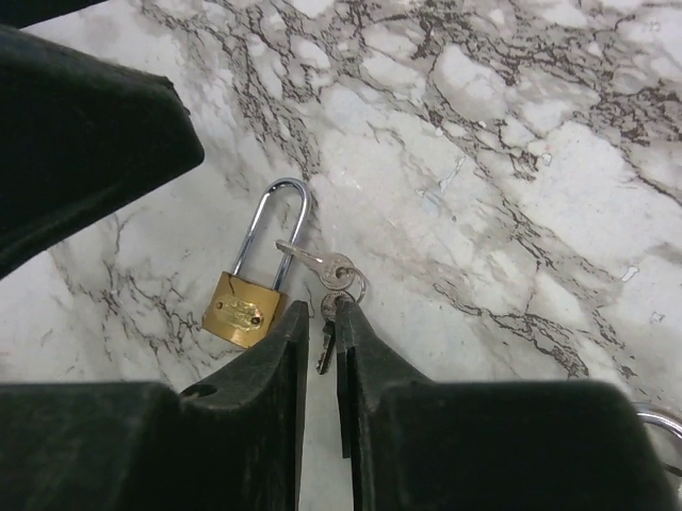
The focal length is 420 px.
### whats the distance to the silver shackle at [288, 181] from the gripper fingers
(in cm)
roughly 6.7 cm

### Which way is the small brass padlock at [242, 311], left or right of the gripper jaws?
left

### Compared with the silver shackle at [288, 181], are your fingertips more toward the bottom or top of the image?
bottom

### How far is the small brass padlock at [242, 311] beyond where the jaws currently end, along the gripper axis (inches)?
roughly 0.4 in

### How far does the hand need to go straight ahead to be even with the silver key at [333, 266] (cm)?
roughly 2.9 cm

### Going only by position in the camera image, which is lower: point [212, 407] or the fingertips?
point [212, 407]

